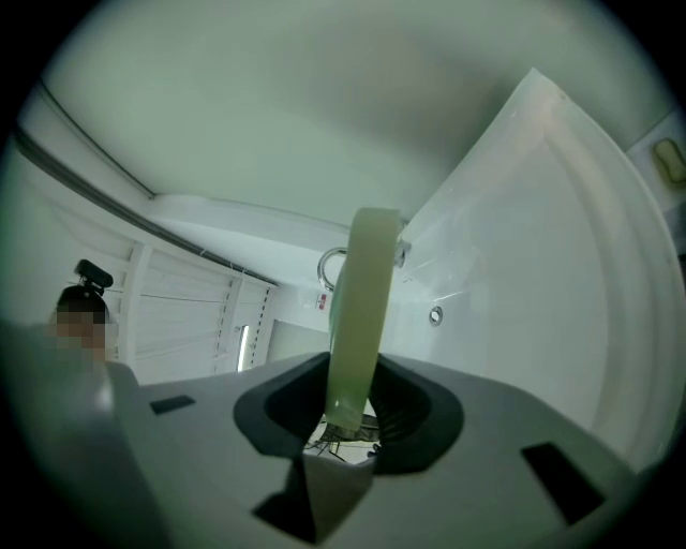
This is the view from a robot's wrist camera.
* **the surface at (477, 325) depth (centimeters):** 30
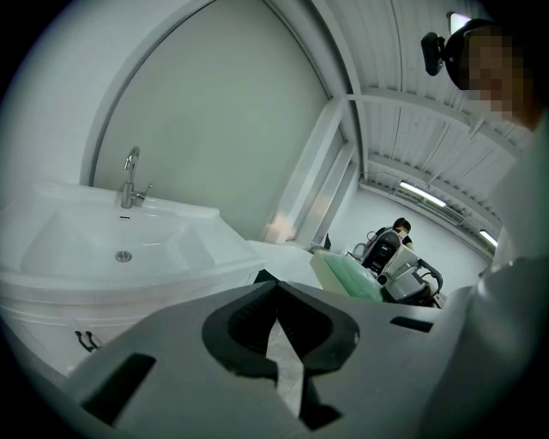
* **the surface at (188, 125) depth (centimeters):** 55
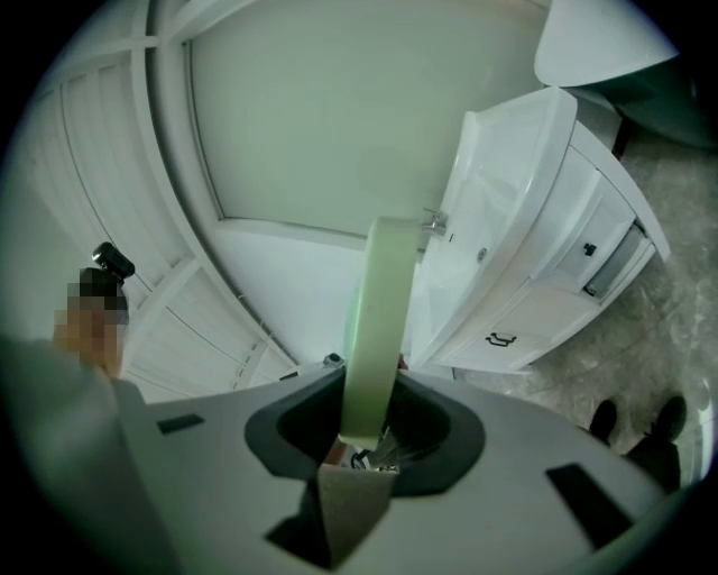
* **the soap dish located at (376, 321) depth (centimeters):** 8
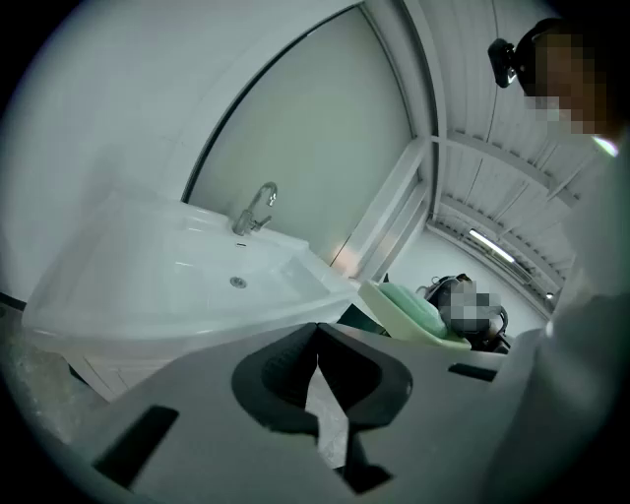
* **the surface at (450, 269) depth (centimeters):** 313
